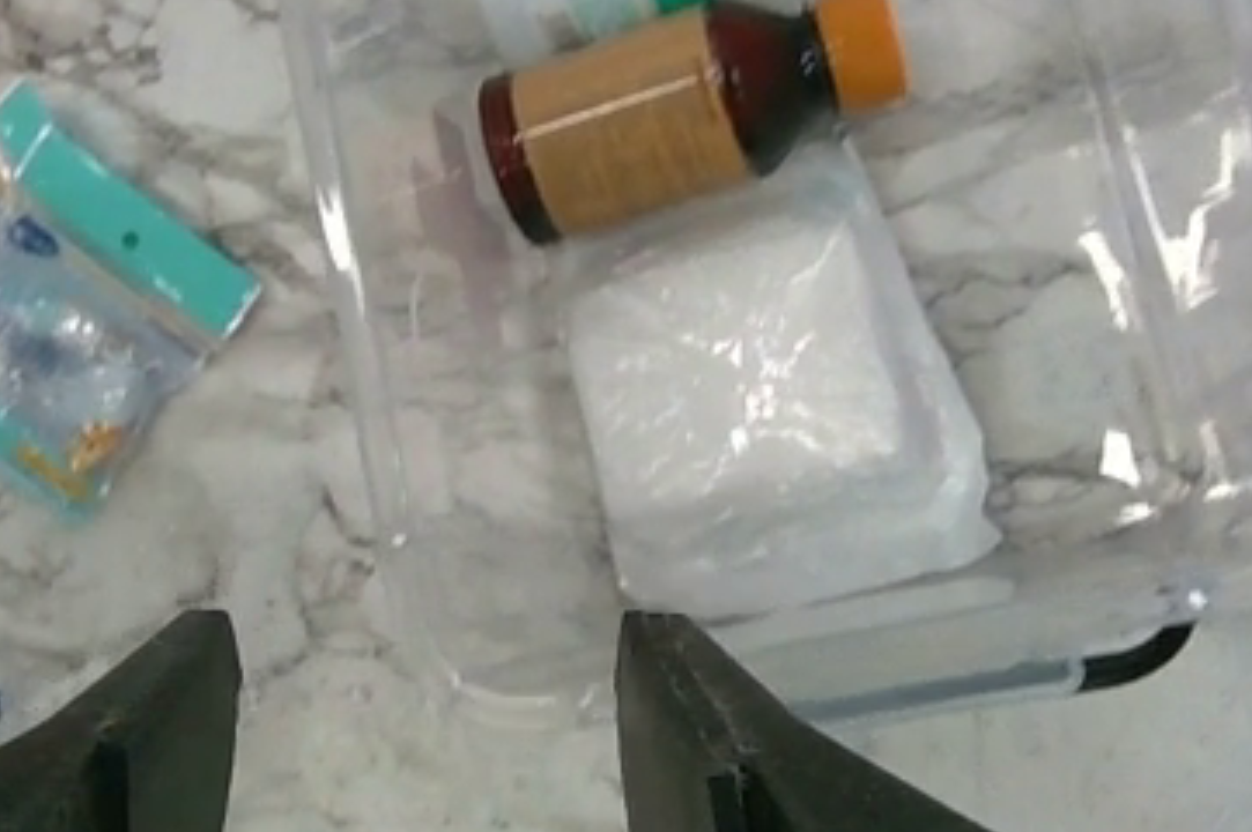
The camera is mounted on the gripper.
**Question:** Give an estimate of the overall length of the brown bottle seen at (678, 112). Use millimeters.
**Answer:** Roughly 97 mm at its longest.

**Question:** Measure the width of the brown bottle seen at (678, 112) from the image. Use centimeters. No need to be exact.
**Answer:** Somewhere near 4 cm.

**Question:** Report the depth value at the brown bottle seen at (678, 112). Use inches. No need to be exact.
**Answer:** 12 in.

